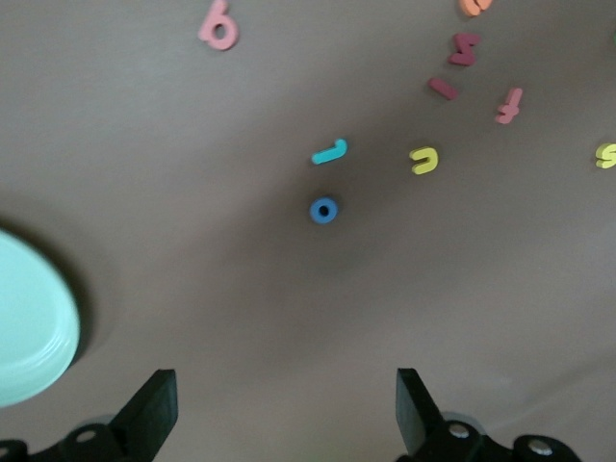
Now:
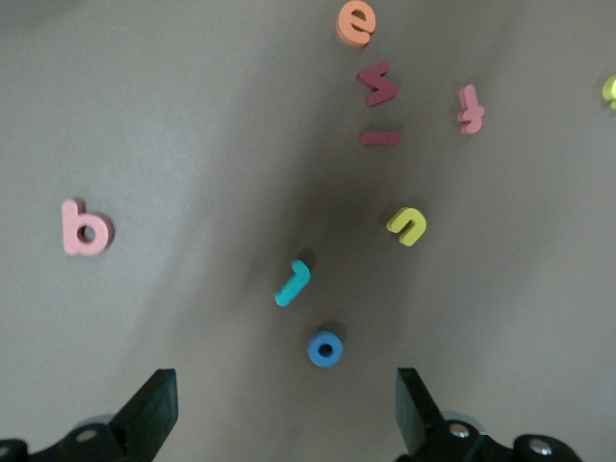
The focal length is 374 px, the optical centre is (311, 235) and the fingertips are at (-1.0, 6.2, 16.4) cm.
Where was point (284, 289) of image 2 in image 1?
[322, 153]
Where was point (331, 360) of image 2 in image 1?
[325, 219]
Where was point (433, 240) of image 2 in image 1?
[434, 180]
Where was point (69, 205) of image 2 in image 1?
[219, 3]
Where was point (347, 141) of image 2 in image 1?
[421, 77]
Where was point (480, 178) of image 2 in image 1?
[487, 158]
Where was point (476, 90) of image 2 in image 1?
[522, 95]
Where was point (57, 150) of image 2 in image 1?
out of view
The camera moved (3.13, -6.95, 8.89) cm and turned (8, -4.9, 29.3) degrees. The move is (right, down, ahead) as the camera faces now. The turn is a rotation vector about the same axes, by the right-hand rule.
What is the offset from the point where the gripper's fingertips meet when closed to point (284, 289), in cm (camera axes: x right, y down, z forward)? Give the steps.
Same point in image 1: (322, 153)
Lens distortion: small
Without the rotation = (322, 153) rotated by (-8, 4.9, -29.3) degrees = (324, 201)
Shift in y = 201 - 289 = -88 px
Pixels from centre = 201 - 235 = -34 px
Depth = (focal length * move down - pixels from centre * move ahead) / shift = (374 * (-6.95) - (-34) * 8.89) / (-88) = (-2599.3 - (-302.26)) / (-88) = -2297.04 / (-88) = 26.1 cm
Right of the camera = (x - centre x) * depth / focal length = (284 - 311) * 26.1 / 374 = -1.9 cm
Down from the camera = (y - centre y) * depth / focal length = (289 - 235) * 26.1 / 374 = 3.8 cm
Offset = (right, down, depth) - fingertips = (-1.9, 3.8, 26.1) - (-1.0, 6.2, 16.4) = (-0.9, -2.4, 9.7) cm
If I closed now, would that point be between the fingertips? no
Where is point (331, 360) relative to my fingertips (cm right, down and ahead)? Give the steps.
Same point in image 1: (325, 219)
Lens distortion: small
Without the rotation = (325, 219) rotated by (-8, 4.9, -29.3) degrees = (359, 256)
Shift in y = 256 - 360 = -104 px
Pixels from centre = 256 - 235 = 21 px
Depth = (focal length * move down - pixels from centre * move ahead) / shift = (374 * (-6.95) - 21 * 8.89) / (-104) = (-2599.3 - 186.69) / (-104) = -2785.99 / (-104) = 26.8 cm
Right of the camera = (x - centre x) * depth / focal length = (331 - 311) * 26.8 / 374 = 1.4 cm
Down from the camera = (y - centre y) * depth / focal length = (360 - 235) * 26.8 / 374 = 9.0 cm
Offset = (right, down, depth) - fingertips = (1.4, 9.0, 26.8) - (-1.0, 6.2, 16.4) = (2.4, 2.8, 10.4) cm
If I closed now, would that point be between the fingertips? no
